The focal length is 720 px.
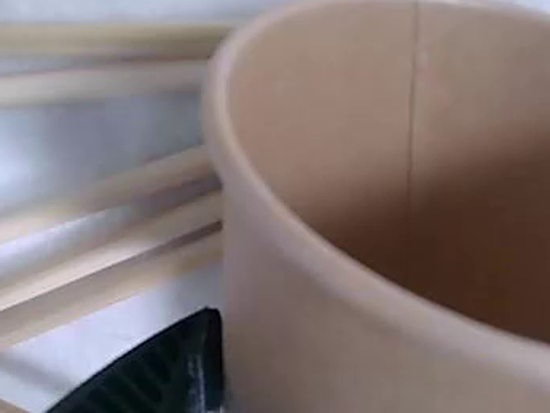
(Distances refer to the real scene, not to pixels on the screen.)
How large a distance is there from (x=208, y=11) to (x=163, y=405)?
63 mm

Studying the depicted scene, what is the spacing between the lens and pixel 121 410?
0.334ft

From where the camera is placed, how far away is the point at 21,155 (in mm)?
132

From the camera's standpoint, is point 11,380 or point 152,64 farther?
point 11,380

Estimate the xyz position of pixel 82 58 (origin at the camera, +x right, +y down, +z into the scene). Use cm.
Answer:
(-3.3, -2.5, 12.4)

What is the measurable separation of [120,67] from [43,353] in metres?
0.07

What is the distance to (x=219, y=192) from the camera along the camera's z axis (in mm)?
134

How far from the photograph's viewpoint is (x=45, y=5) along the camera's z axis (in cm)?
11.9

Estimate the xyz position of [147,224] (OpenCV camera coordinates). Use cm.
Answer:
(-2.4, 0.3, 13.7)

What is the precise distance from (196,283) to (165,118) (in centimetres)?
3.5

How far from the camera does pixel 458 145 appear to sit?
120mm

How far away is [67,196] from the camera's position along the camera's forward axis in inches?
5.31

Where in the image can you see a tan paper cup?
(466,230)

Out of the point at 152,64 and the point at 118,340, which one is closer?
the point at 152,64

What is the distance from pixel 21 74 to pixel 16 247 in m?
0.04

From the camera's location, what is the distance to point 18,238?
0.458ft

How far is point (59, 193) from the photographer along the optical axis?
0.443 ft
